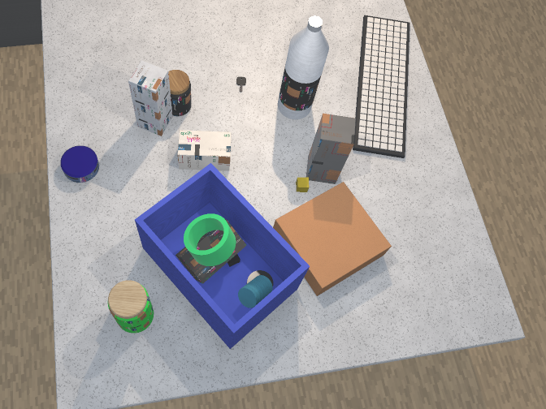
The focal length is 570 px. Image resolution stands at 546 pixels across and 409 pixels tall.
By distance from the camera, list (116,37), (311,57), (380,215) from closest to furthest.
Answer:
1. (311,57)
2. (380,215)
3. (116,37)

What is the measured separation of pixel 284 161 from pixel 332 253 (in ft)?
0.93

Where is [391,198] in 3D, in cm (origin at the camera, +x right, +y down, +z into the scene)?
(28.6, -1.5, 141.0)

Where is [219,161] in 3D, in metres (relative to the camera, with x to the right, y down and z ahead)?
(-0.125, -0.102, 1.345)

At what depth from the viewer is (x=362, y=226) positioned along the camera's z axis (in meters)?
1.30

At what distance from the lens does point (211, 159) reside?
133.8cm

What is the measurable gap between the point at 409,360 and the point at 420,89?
1.09 m

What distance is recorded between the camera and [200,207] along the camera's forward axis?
1328 millimetres

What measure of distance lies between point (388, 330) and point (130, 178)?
0.69 m

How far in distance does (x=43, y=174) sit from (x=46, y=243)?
308 mm

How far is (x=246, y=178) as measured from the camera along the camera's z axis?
4.561 feet

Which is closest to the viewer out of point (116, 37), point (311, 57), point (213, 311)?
point (213, 311)

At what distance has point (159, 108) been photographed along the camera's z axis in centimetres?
131.1

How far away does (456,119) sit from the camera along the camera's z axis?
2.65 meters

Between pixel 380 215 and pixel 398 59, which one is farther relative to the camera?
pixel 398 59

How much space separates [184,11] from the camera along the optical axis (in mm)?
1578

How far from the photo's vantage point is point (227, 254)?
45.58 inches

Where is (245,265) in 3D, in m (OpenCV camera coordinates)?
(-0.062, 0.139, 1.297)

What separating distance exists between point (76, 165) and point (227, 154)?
35.2 centimetres

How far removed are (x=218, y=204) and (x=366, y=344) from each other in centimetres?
44.7

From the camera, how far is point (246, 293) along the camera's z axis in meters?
1.19

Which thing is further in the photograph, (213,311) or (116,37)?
(116,37)
